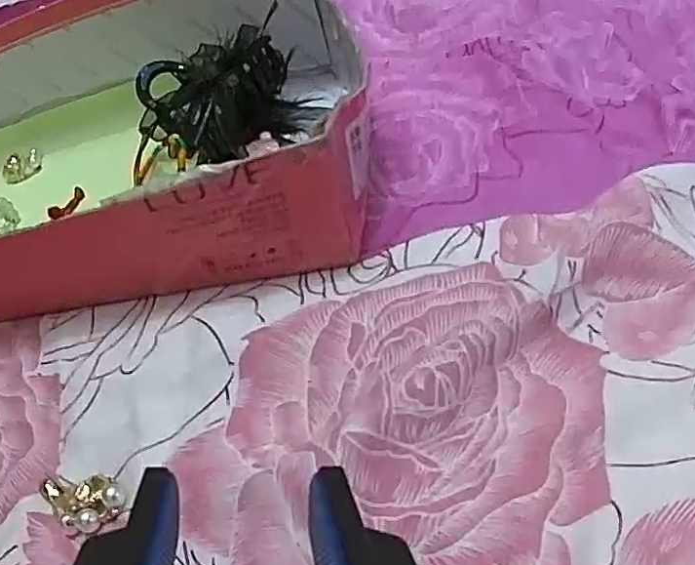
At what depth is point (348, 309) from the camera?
0.637ft

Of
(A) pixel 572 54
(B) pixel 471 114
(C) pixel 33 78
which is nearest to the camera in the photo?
(B) pixel 471 114

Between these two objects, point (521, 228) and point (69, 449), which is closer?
point (69, 449)

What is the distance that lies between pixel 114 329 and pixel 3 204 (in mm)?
134

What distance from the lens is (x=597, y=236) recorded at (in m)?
0.181

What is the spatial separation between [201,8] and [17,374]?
209mm

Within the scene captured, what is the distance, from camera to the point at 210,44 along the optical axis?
0.307m

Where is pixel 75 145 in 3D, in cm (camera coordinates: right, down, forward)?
(-16.1, -8.6, 32.9)

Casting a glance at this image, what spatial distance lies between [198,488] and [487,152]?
6.58 inches

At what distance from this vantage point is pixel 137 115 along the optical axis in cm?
32.5

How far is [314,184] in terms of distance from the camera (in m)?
0.192

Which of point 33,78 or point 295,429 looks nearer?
point 295,429

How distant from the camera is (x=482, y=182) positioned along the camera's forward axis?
0.731 feet

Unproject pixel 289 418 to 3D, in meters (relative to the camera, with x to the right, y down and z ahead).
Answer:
(-0.017, 0.039, 0.170)

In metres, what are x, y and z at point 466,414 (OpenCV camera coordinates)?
(0.034, 0.036, 0.161)

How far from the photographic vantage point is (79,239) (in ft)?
0.636

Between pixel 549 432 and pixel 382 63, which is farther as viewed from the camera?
pixel 382 63

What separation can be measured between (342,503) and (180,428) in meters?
0.085

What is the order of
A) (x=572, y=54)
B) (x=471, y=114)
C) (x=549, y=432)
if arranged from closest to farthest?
(x=549, y=432) → (x=471, y=114) → (x=572, y=54)

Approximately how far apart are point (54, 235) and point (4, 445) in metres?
0.079

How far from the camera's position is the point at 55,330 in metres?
0.217

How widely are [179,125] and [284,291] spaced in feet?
0.381

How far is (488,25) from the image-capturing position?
303 mm
